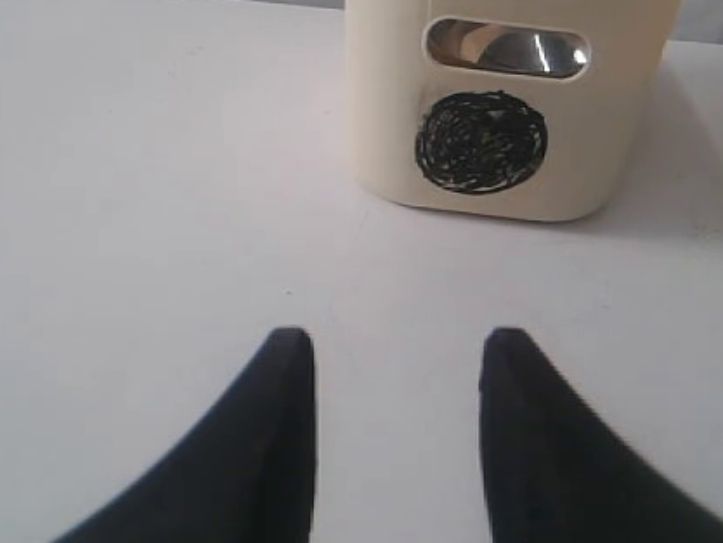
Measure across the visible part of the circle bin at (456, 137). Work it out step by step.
Real span ≈ 15.7 cm
Edges: (346, 20), (660, 56)
Span in the image = √((660 − 346)² + (56 − 20)²) = 316 px
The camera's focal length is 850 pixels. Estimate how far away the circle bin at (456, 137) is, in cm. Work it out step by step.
Distance from the camera = focal length × real span ÷ span in the image = 850 × 15.7 ÷ 316 = 42.2 cm
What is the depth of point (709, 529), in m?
0.072
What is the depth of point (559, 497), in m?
0.077
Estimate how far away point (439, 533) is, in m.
0.301
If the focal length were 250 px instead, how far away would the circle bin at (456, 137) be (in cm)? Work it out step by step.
Distance from the camera = focal length × real span ÷ span in the image = 250 × 15.7 ÷ 316 = 12.4 cm
